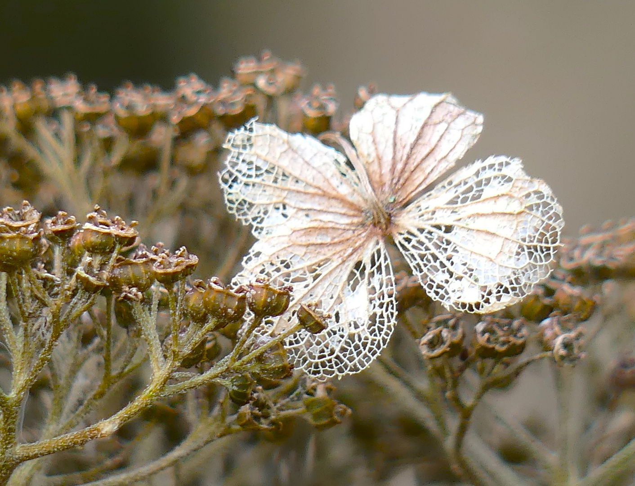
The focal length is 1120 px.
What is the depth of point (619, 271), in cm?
8.5
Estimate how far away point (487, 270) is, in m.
0.072
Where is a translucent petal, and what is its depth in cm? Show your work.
Location: (481, 236)
Endpoints: (410, 266), (556, 201)
Apparent size = sqrt((556 - 410)**2 + (266 - 201)**2) = 160 px
Physical size ~ 1.0 cm
Distance from the camera = focal length * physical size / apparent size = 1120 * 1.0 / 160 = 7.0 cm
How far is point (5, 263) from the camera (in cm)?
6.6
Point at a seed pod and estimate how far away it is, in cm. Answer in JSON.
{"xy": [499, 337], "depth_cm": 7.6}
